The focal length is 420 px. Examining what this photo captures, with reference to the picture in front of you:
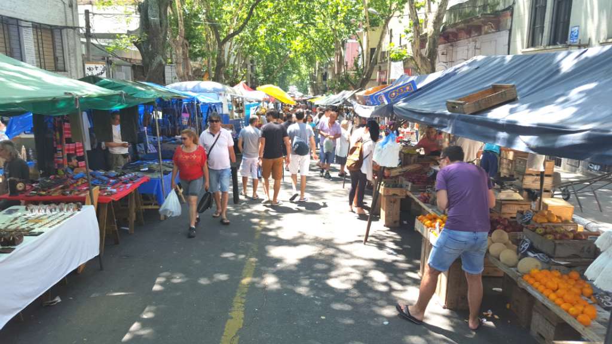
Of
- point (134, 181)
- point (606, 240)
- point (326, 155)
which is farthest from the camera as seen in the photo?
point (326, 155)

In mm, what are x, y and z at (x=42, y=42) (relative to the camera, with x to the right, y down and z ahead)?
(-9364, -4624, 14844)

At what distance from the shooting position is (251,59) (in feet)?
167

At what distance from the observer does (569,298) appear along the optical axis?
11.5 feet

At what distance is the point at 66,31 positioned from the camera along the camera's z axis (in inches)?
612

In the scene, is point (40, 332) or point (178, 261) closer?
point (40, 332)

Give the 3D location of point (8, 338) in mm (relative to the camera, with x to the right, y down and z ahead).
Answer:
(-2861, 1602, 4016)

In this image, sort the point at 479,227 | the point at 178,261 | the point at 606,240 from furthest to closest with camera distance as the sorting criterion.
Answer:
the point at 178,261 > the point at 479,227 > the point at 606,240

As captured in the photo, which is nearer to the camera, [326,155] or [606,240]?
[606,240]

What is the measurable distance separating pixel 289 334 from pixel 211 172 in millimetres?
4167

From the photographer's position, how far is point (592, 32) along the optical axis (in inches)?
515

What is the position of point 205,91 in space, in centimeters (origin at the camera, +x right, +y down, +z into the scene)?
(-333, -268, 1390)

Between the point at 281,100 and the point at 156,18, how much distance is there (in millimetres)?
8456

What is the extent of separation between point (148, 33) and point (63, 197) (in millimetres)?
7175

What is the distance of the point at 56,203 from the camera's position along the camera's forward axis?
584 cm

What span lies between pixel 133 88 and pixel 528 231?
668 cm

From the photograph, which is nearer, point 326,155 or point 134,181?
point 134,181

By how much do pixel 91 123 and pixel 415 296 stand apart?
24.8 ft

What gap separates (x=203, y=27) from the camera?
1027 inches

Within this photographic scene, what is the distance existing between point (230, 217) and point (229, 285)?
10.1 feet

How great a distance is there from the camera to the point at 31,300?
13.3ft

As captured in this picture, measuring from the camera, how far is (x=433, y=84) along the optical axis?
729cm

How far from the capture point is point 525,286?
398cm
